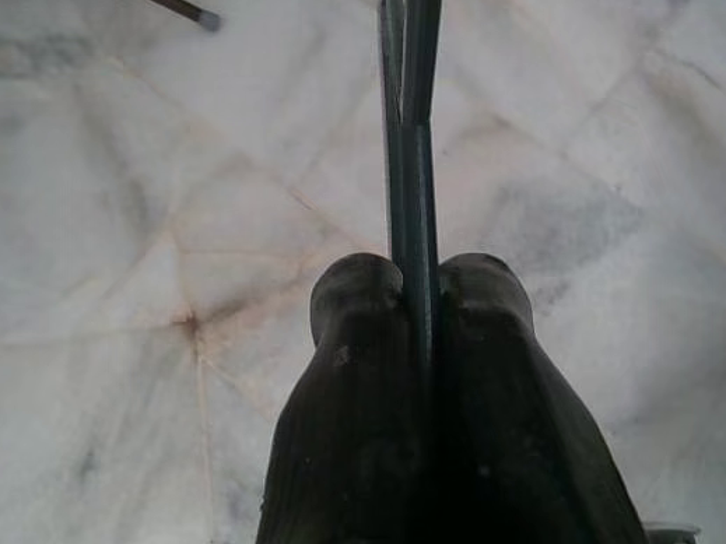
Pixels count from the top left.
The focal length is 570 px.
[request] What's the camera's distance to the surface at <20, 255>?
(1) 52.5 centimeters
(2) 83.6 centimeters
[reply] (2) 83.6 centimeters
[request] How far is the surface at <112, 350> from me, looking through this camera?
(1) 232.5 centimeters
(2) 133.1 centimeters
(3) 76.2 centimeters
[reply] (3) 76.2 centimeters
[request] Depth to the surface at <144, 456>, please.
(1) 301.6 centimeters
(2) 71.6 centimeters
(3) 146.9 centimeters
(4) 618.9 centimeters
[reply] (2) 71.6 centimeters
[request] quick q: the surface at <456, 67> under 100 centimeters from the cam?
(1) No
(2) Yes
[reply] (2) Yes
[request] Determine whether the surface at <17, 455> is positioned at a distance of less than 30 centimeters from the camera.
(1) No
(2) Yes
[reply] (1) No
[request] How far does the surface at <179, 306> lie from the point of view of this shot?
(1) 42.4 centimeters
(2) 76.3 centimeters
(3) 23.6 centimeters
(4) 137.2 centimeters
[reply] (2) 76.3 centimeters
